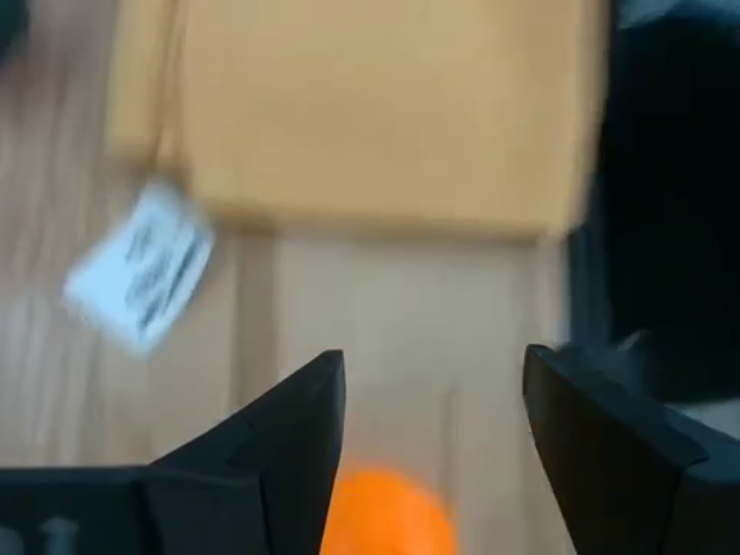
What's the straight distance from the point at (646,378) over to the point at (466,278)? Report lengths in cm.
10.5cm

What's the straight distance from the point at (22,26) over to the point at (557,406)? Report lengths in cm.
20.0cm

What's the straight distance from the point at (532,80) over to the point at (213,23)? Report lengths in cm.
13.3cm

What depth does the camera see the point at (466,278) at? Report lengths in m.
0.219m

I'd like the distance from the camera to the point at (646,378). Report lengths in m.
0.236m

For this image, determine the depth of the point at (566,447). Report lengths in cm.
8.3cm

